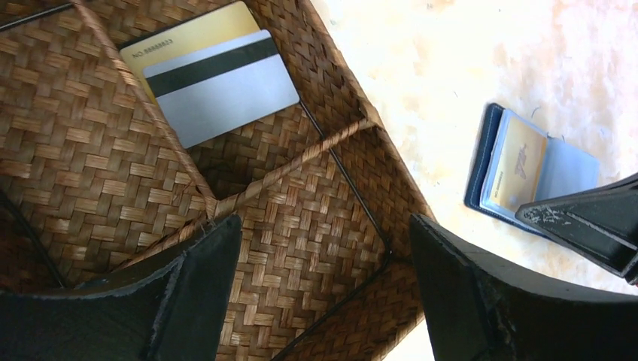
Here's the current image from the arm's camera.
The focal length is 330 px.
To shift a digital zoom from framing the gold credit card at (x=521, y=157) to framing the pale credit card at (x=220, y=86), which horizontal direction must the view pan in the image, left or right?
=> Left
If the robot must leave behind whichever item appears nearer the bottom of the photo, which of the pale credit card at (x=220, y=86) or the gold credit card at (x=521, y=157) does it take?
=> The pale credit card
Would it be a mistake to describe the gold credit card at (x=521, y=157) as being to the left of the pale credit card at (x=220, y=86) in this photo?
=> Yes
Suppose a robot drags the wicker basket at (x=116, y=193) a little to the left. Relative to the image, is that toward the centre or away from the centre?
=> Away from the centre
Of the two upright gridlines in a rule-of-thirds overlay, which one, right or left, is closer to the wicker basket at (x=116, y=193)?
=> Left
